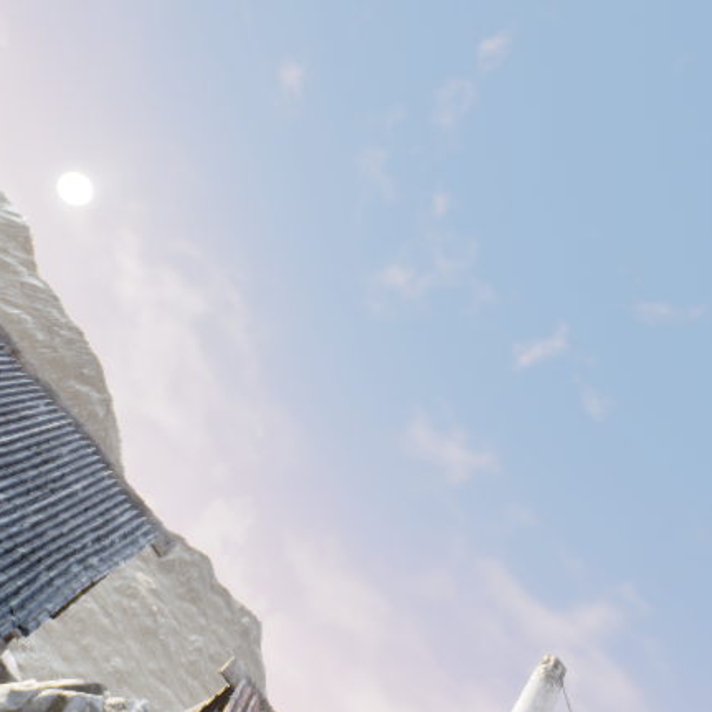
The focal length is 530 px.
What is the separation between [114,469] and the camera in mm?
10471

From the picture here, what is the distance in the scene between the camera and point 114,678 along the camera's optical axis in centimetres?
5930

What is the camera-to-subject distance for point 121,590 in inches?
3132

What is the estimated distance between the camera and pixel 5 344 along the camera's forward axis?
10533 millimetres

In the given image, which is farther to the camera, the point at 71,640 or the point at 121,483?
the point at 71,640

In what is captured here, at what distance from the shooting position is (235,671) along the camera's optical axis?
1059 cm

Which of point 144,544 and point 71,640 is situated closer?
point 144,544

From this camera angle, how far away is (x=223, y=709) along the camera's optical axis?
1060cm

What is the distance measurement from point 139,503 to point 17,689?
32.3 feet

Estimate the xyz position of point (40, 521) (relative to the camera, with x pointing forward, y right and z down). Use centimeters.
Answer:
(839, -505, 264)

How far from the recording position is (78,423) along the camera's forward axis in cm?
1053

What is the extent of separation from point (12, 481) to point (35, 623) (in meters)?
2.39

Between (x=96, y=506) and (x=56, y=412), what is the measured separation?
2.18m

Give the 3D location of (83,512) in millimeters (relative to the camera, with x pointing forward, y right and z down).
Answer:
(9236, -4799, 2760)

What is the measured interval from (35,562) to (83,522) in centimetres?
123

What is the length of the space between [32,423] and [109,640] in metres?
69.7

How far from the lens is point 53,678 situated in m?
45.0

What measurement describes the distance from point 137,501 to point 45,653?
52.2 metres

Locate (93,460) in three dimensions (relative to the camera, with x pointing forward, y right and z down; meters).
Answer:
(10.20, -5.11, 2.02)

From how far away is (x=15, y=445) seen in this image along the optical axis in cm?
907
